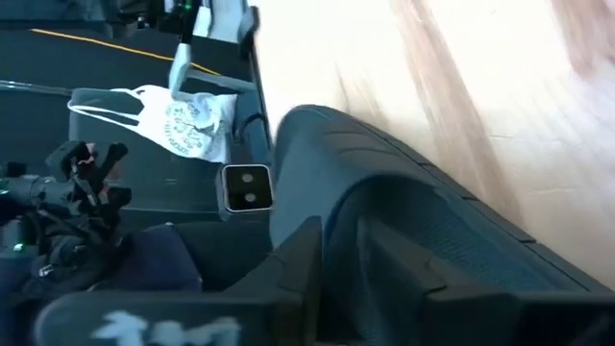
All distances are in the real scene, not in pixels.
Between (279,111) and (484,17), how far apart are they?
0.19 metres

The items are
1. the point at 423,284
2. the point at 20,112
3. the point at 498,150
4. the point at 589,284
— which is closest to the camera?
the point at 423,284

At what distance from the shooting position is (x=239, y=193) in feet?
0.87

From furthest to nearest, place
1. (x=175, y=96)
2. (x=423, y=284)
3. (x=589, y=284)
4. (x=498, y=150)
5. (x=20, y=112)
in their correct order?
1. (x=20, y=112)
2. (x=175, y=96)
3. (x=498, y=150)
4. (x=589, y=284)
5. (x=423, y=284)

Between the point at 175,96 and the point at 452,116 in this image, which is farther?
the point at 175,96

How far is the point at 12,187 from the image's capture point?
0.48m

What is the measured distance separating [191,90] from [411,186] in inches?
51.02

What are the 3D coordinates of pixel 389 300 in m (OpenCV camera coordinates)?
(0.020, 0.031, 0.077)

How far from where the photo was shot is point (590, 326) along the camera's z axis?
0.117 ft

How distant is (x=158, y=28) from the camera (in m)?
0.59

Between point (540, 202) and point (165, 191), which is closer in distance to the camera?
point (540, 202)

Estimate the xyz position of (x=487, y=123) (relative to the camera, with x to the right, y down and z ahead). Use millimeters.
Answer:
(73, -21, 126)

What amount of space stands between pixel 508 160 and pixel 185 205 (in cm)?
143.0

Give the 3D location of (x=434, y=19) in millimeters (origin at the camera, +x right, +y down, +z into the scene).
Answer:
(60, -74, 147)

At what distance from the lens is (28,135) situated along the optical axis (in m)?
1.79

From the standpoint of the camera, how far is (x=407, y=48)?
160mm

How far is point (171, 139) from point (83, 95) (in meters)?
0.35

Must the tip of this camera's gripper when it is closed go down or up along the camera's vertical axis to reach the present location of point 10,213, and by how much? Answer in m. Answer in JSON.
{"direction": "down", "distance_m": 0.039}

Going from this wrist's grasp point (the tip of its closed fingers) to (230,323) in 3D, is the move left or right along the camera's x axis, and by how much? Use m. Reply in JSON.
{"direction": "left", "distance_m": 0.020}

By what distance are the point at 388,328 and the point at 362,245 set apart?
0.03 metres

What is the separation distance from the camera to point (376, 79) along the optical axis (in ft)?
0.59

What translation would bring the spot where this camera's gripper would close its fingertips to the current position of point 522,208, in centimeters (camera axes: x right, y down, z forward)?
(7.0, -0.7, 0.7)

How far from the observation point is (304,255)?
0.242ft

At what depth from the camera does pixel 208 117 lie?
121.5cm

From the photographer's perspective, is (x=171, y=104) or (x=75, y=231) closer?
(x=75, y=231)

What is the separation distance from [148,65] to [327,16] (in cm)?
225.2

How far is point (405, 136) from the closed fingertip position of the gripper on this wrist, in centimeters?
7.8
